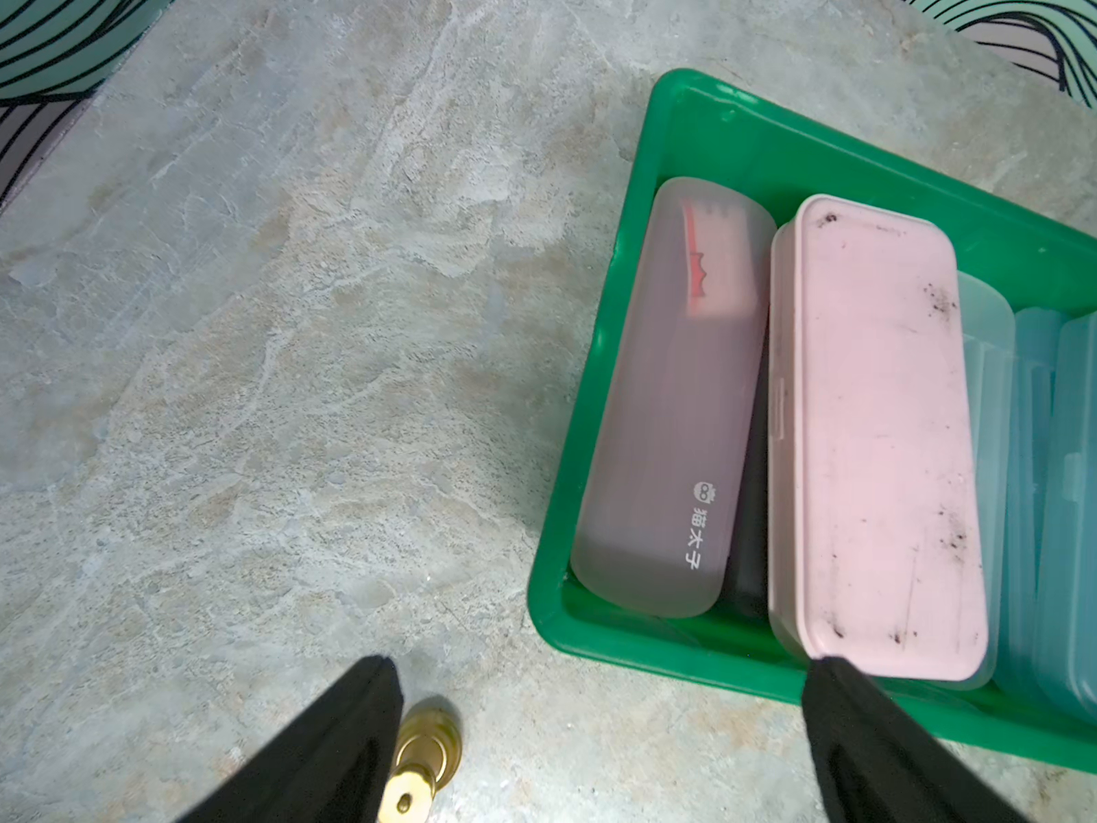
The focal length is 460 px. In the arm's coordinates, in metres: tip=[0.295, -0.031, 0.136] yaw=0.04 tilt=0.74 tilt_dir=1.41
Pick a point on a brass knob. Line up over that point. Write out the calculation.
Brass knob: at (429, 747)
Spot straight below the gripper: (568, 621)
Gap right in the picture ≈ -0.050 m
Gap up in the picture ≈ -0.048 m
Picture right, in the arm's axes = (cos(yaw), sin(yaw)) = (cos(0.04), sin(0.04)) = (0.999, 0.040)
Picture up, in the arm's axes = (-sin(yaw), cos(yaw)) = (-0.040, 0.999)
Move = gap right × picture right + gap up × picture up = -0.050 × (0.999, 0.040) + (-0.048) × (-0.040, 0.999) = (-0.048, -0.050) m
Goal = tip + move = (0.295, -0.031) + (-0.048, -0.050) = (0.247, -0.081) m
Distance to move = √((-0.048)² + (-0.050)²) = 0.069 m
Lined up to begin with (within 0.02 m)? 0.069 ≥ 0.02, so no
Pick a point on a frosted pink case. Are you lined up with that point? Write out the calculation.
Frosted pink case: at (877, 584)
Spot straight below the gripper: (568, 621)
Gap right in the picture ≈ 0.132 m
Gap up in the picture ≈ 0.009 m
Picture right, in the arm's axes = (cos(yaw), sin(yaw)) = (cos(0.04), sin(0.04)) = (0.999, 0.040)
Picture up, in the arm's axes = (-sin(yaw), cos(yaw)) = (-0.040, 0.999)
Move = gap right × picture right + gap up × picture up = 0.132 × (0.999, 0.040) + 0.009 × (-0.040, 0.999) = (0.132, 0.014) m
Goal = tip + move = (0.295, -0.031) + (0.132, 0.014) = (0.427, -0.017) m
Distance to move = √(0.132² + 0.014²) = 0.133 m
Lined up (within 0.02 m)? 0.133 ≥ 0.02, so no
